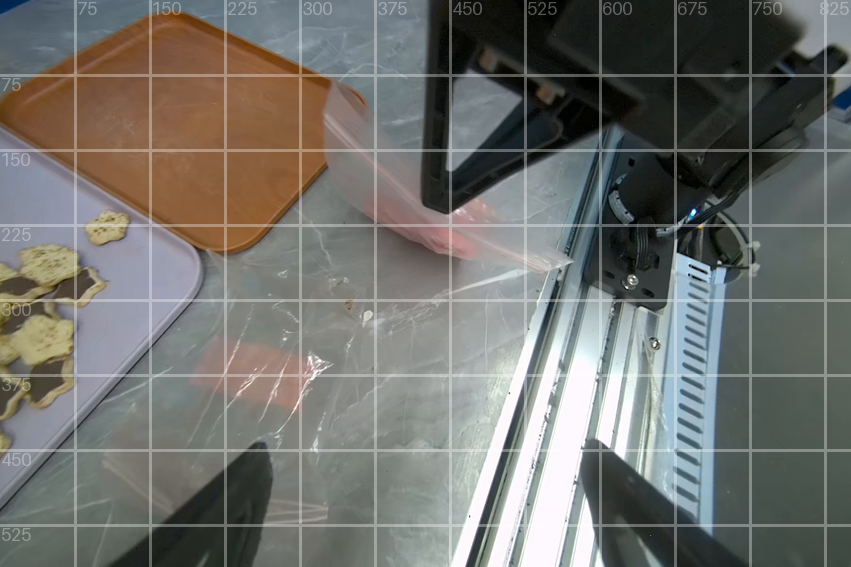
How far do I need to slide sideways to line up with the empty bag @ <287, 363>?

left 103mm

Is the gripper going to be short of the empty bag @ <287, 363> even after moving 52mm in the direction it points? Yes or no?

yes

